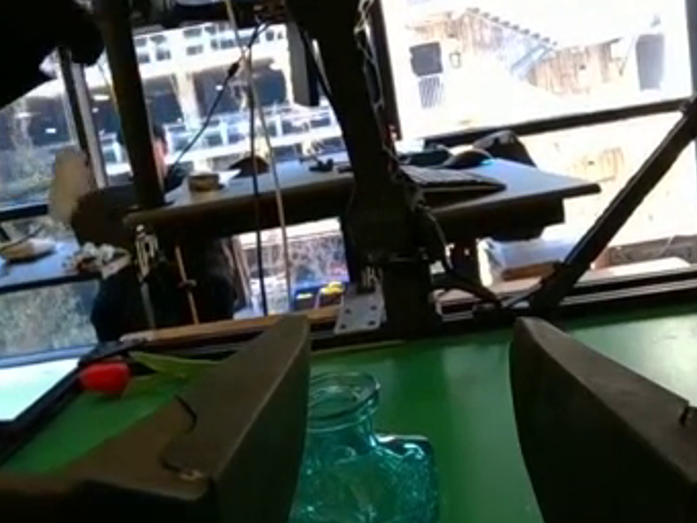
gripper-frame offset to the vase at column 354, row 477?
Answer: 0.4 inches to the left, 5.5 inches down, 5.1 inches forward
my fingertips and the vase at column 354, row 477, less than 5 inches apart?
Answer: no
